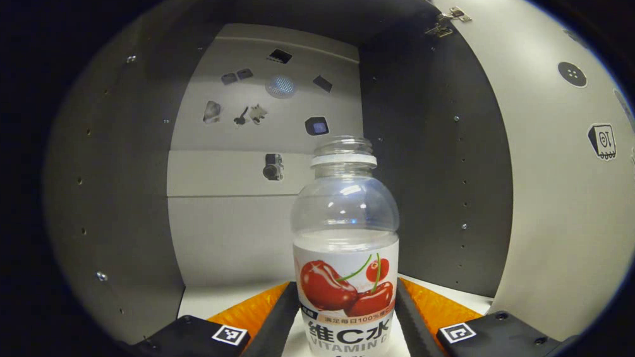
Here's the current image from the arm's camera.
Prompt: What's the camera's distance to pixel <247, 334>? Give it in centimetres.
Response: 6.5 centimetres

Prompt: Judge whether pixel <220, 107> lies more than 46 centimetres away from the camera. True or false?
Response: false

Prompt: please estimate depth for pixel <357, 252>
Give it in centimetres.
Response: 8.8 centimetres

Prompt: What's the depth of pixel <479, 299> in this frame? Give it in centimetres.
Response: 15.1 centimetres

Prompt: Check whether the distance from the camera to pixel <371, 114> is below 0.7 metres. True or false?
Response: true

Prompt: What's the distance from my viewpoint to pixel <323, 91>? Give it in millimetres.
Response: 402 millimetres

